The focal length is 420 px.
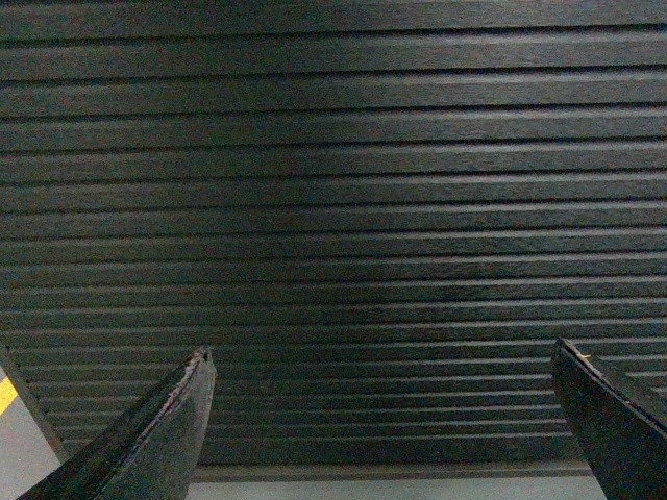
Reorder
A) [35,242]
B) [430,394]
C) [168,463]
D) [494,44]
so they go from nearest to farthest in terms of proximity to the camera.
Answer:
[168,463] < [494,44] < [35,242] < [430,394]

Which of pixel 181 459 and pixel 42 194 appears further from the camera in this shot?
pixel 42 194

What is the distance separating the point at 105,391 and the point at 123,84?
279 millimetres

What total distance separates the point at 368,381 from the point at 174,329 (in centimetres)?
17.6

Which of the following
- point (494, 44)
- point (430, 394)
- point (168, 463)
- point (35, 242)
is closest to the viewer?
point (168, 463)

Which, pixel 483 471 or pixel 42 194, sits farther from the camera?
pixel 483 471

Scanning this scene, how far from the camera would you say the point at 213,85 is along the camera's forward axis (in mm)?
263

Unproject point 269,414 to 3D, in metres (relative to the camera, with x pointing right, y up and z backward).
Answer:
(-0.070, -0.150, -0.405)

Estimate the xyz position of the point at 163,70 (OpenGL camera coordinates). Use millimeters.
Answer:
(-110, 117, -257)

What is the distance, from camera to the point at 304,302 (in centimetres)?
34.2

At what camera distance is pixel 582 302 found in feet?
1.116

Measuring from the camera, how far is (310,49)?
25.0 centimetres

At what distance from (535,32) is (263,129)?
176 millimetres

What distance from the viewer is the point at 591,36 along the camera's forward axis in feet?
0.824

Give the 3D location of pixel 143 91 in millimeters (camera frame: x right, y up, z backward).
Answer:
(-125, 106, -264)

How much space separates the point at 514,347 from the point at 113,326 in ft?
1.136

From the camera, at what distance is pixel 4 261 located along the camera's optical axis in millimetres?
328

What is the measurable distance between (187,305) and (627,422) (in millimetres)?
323

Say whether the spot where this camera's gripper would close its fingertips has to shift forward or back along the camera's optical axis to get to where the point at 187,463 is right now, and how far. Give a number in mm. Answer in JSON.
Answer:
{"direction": "back", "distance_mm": 27}

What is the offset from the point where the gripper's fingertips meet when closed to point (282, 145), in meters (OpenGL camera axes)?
(-0.048, 0.099, -0.179)

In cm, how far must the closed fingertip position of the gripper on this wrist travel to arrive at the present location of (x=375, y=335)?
26.4

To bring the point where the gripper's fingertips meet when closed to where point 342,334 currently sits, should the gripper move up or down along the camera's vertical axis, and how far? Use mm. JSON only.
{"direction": "down", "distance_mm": 42}

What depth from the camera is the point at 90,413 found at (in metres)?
0.403

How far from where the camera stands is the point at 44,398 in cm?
39.3

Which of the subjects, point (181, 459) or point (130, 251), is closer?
point (181, 459)

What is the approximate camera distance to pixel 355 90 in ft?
0.857

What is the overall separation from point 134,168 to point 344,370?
0.236 m
